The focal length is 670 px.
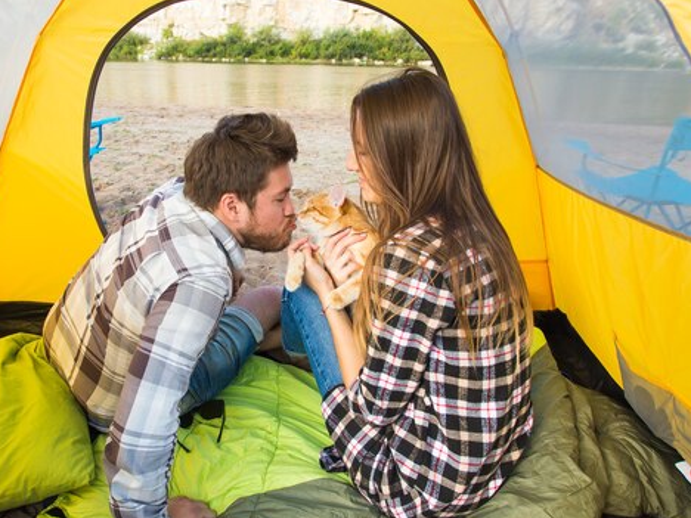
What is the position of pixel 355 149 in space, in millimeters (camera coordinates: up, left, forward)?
(240, -21, 1484)

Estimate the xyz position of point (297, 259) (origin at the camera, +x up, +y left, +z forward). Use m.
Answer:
(0.00, 0.14, 1.93)

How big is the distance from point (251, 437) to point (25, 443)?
595mm

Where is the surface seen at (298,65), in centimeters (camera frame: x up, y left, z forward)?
(220, 53, 773)

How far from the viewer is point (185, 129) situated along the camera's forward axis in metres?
6.39

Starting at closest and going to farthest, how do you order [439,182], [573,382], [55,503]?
[439,182] < [55,503] < [573,382]

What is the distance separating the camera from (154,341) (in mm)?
1354

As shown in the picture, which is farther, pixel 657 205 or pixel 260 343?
pixel 260 343

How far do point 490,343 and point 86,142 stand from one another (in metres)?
1.82

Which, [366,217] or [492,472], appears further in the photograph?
[366,217]

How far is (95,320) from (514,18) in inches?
68.1

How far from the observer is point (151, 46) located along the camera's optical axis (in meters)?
6.77

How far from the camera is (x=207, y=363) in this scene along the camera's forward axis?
2026mm

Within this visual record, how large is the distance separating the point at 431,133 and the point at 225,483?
1087 millimetres

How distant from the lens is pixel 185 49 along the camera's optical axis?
691cm

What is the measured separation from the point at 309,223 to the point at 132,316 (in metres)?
0.70

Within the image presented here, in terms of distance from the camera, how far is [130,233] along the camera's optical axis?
5.12 ft

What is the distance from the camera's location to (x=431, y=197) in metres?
1.40

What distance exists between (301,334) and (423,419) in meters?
0.61

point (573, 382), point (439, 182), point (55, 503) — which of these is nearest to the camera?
point (439, 182)

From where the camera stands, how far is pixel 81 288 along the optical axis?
1683 mm

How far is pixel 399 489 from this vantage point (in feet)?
5.12

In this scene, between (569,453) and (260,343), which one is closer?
(569,453)
